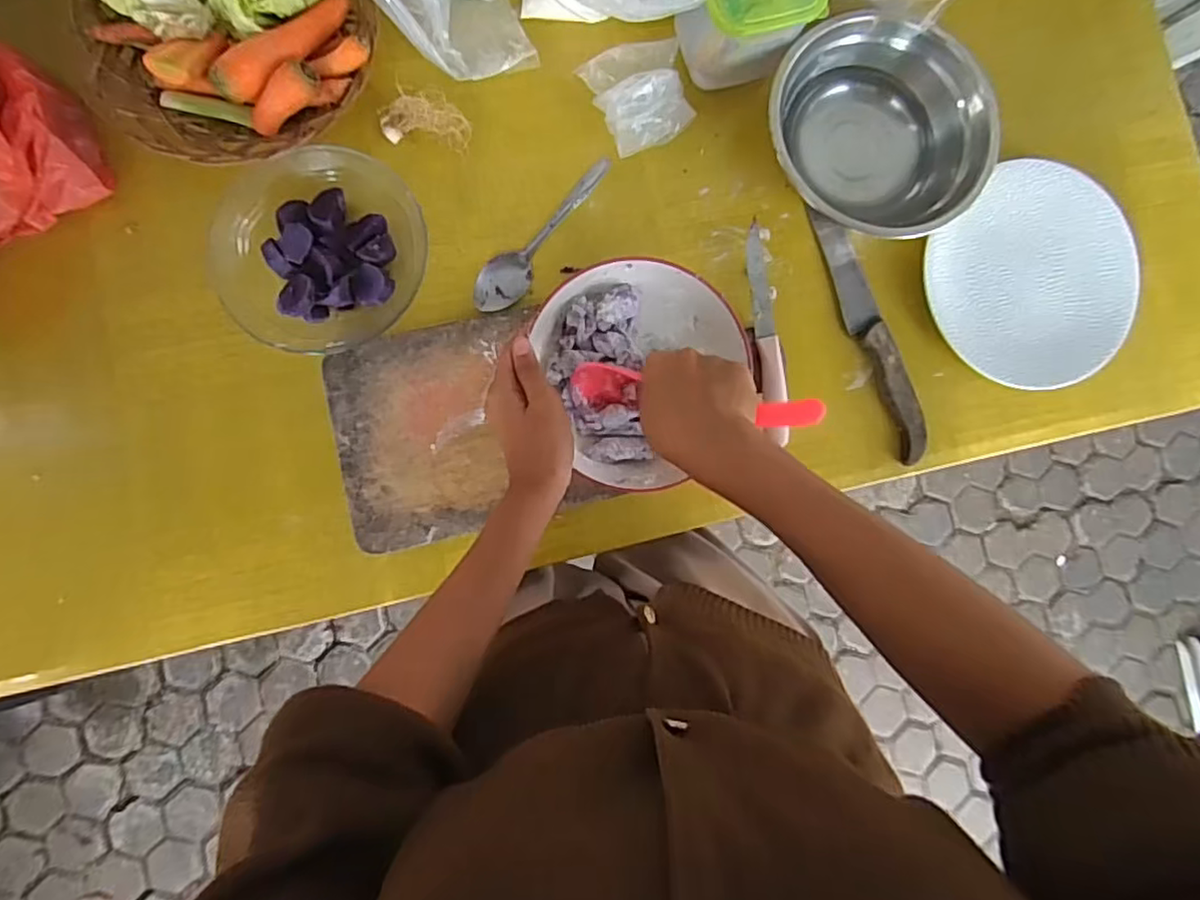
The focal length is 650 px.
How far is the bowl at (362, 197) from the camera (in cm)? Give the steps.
Opposite edges: (208, 245), (429, 245)
Real span parallel to the image plane ≈ 17.7 cm
Apparent span = 429 − 208 = 221 px
Depth = focal length × real span / apparent span = 650 × 17.7 / 221 = 52.1 cm
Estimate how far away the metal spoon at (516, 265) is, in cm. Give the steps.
Opposite edges: (610, 166), (473, 303)
Real span parallel to the image plane ≈ 16.6 cm
Apparent span = √((610 − 473)² + (303 − 166)²) = 194 px
Depth = focal length × real span / apparent span = 650 × 16.6 / 194 = 55.6 cm
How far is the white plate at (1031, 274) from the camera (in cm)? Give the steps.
Opposite edges: (1031, 158), (1031, 391)
Real span parallel to the image plane ≈ 21.0 cm
Apparent span = 391 − 158 = 233 px
Depth = focal length × real span / apparent span = 650 × 21.0 / 233 = 58.6 cm
